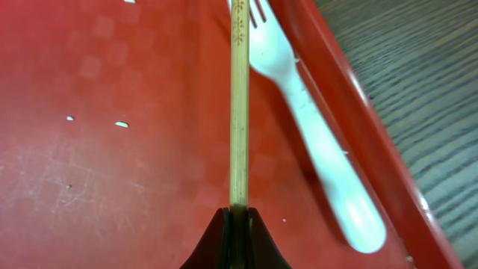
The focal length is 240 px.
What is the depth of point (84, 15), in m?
0.140
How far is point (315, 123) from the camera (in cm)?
12.7
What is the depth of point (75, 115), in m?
0.138
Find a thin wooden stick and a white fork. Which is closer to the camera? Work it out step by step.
Thin wooden stick: at (240, 13), depth ≈ 9.0 cm
White fork: at (271, 54), depth ≈ 13.3 cm
Compare the depths: 9.0 < 13.3
Closer: thin wooden stick
